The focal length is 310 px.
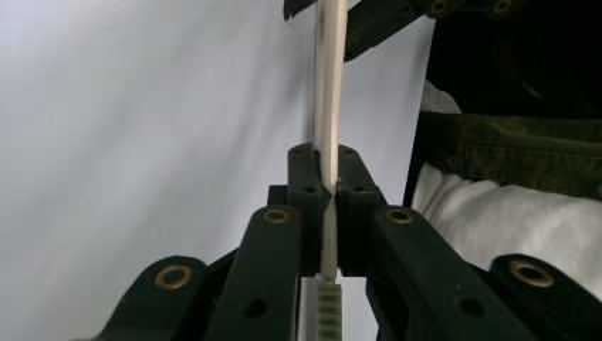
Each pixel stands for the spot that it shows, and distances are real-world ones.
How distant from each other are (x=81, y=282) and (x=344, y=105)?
166mm

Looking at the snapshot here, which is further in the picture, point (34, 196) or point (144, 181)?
point (144, 181)

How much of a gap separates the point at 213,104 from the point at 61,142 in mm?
65

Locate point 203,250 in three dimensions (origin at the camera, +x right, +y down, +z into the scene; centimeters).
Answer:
(-4.1, 3.4, 13.1)

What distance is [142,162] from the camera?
0.129 m

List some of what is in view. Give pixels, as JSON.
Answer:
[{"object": "thin hanger rod", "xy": [328, 91]}]

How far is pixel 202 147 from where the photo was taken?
145 millimetres

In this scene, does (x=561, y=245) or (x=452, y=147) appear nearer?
(x=561, y=245)

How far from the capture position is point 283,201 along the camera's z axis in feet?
0.300

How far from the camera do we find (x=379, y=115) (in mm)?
223

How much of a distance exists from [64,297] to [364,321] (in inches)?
5.19

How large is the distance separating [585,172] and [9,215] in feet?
1.088

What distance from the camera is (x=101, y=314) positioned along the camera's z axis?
0.348 feet

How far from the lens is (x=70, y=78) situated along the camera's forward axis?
4.91 inches

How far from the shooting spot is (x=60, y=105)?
120 mm

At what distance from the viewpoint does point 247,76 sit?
0.172 m

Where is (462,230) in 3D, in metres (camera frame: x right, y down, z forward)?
(0.138, 0.051, 0.263)
